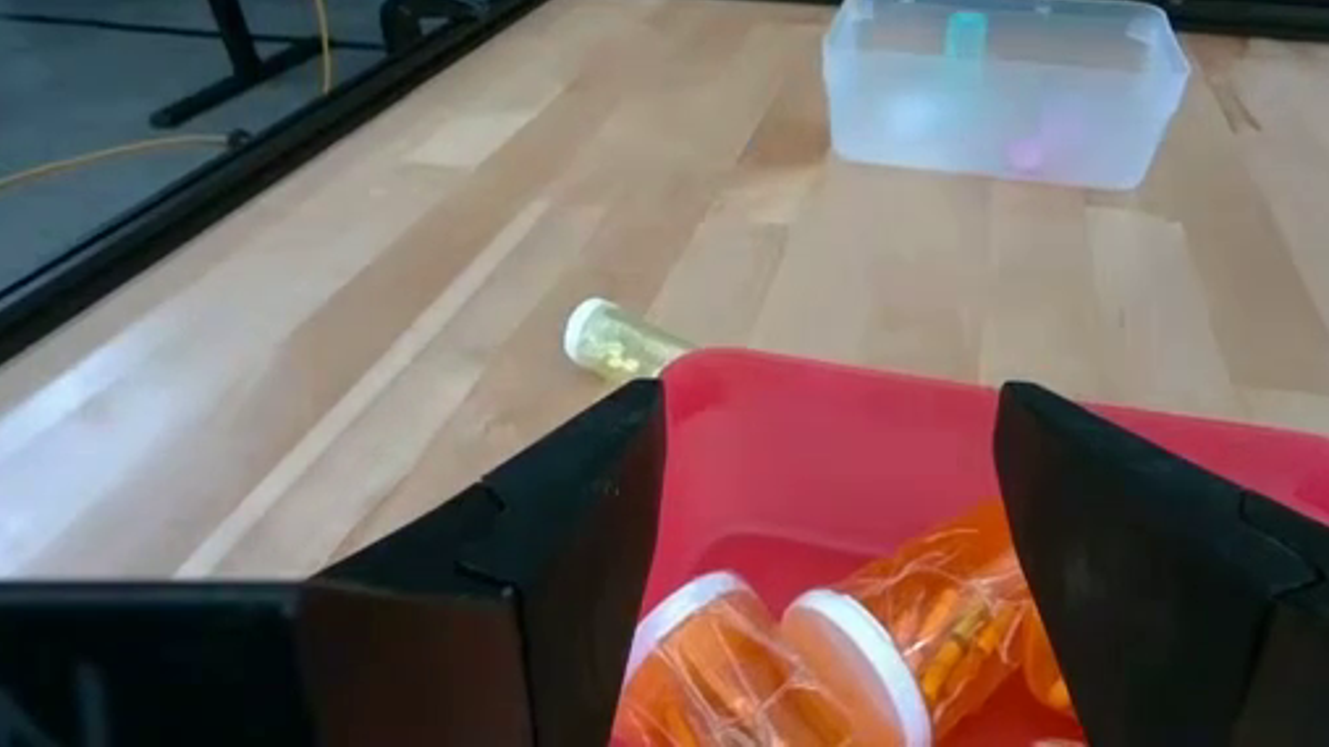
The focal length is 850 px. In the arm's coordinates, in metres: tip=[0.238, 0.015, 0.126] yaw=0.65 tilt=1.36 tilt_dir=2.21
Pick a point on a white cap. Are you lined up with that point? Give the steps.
White cap: at (837, 638)
Spot straight below the gripper: below the image
Offset right in the image ~ 0.010 m
Offset up in the image ~ 0.034 m
Image right, in the arm's axes = (cos(yaw), sin(yaw)) = (cos(0.65), sin(0.65)) = (0.796, 0.605)
Image up, in the arm's axes = (-sin(yaw), cos(yaw)) = (-0.605, 0.796)
Move = offset right * image right + offset up * image up = 0.010 * (0.796, 0.605) + 0.034 * (-0.605, 0.796) = (-0.013, 0.033) m
Target = tip + move = (0.238, 0.015) + (-0.013, 0.033) = (0.225, 0.048) m
Distance to move = sqrt((-0.013)**2 + 0.033**2) = 0.035 m
Lined up (within 0.02 m)? 0.035 >= 0.02, so no
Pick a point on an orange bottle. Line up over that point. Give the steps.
Orange bottle: at (722, 690)
Spot straight below the gripper: below the image
Offset right in the image ~ -0.015 m
Offset up in the image ~ 0.024 m
Image right, in the arm's axes = (cos(yaw), sin(yaw)) = (cos(0.65), sin(0.65)) = (0.796, 0.605)
Image up, in the arm's axes = (-sin(yaw), cos(yaw)) = (-0.605, 0.796)
Move = offset right * image right + offset up * image up = -0.015 * (0.796, 0.605) + 0.024 * (-0.605, 0.796) = (-0.026, 0.010) m
Target = tip + move = (0.238, 0.015) + (-0.026, 0.010) = (0.212, 0.025) m
Distance to move = sqrt((-0.026)**2 + 0.010**2) = 0.028 m
Already lined up (within 0.02 m)? 0.028 >= 0.02, so no
